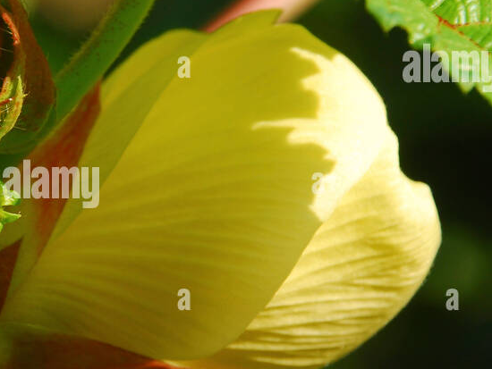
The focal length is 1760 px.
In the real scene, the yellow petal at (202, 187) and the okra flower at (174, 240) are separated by 0.7 centimeters, point to point.
